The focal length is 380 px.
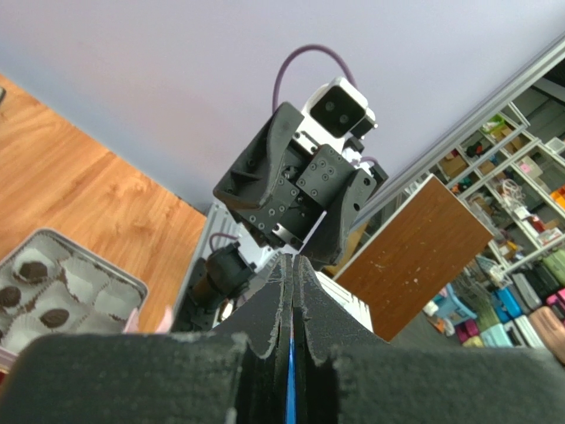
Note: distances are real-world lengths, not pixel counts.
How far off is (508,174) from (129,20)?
4869mm

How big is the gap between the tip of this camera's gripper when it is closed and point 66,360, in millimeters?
119

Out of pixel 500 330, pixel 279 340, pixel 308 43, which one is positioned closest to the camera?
pixel 279 340

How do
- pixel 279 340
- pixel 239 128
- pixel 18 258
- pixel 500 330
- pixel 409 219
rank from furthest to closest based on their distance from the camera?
pixel 500 330
pixel 409 219
pixel 239 128
pixel 18 258
pixel 279 340

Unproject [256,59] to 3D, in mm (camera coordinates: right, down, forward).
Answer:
(-51, -306, 771)

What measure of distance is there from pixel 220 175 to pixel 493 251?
423.8cm

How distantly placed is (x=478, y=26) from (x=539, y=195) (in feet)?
14.10

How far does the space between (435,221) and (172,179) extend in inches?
80.70

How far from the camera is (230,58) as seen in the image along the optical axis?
77.2 cm

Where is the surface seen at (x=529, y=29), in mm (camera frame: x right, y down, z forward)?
(483, -356, 729)

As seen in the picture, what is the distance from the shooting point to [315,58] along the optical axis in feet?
2.52

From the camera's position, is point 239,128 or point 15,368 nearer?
point 15,368

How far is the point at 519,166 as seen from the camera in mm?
4436

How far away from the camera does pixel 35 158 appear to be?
69.1cm

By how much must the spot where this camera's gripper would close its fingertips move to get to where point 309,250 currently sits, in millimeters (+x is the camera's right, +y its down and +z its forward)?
(18, 10, 154)

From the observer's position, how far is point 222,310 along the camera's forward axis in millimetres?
751

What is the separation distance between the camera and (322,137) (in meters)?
0.36

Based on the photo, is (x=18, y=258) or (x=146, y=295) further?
(x=146, y=295)

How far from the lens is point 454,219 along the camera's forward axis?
8.277 ft

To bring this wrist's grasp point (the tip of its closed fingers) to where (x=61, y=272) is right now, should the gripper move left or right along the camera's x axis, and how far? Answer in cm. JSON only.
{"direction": "left", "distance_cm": 31.8}

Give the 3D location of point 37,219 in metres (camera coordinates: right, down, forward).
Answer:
(-0.389, 0.013, 0.616)

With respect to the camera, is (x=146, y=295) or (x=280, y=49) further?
(x=280, y=49)

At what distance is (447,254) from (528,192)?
2535mm

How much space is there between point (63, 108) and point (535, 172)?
4.91 m

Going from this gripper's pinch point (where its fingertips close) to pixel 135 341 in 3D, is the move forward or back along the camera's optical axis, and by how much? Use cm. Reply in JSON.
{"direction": "back", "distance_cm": 11.6}

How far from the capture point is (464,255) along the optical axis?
8.639ft

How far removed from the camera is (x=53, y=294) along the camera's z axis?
52.4cm
